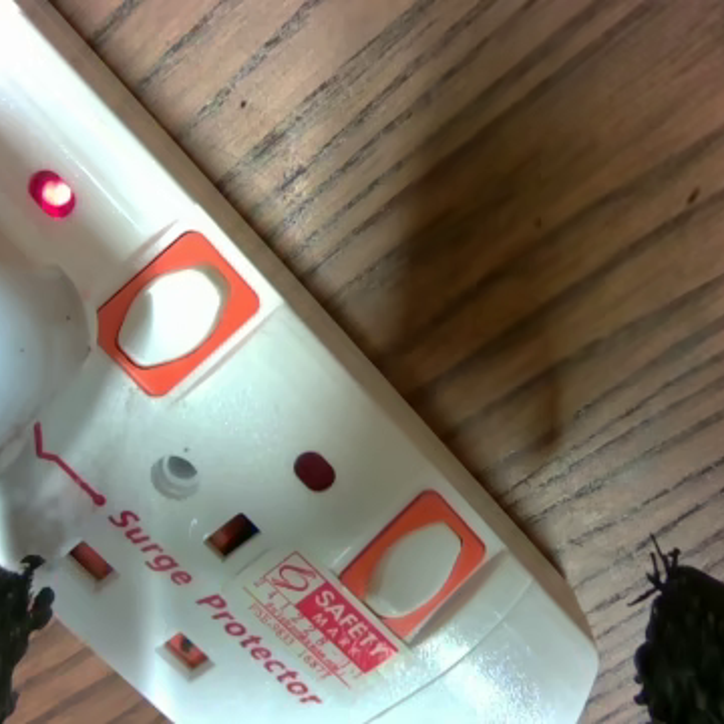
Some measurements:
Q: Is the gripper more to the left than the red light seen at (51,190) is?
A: No.
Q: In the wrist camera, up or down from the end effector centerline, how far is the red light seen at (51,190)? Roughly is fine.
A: Up: 6 centimetres.
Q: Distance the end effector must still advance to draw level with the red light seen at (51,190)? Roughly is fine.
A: Around 2 centimetres.
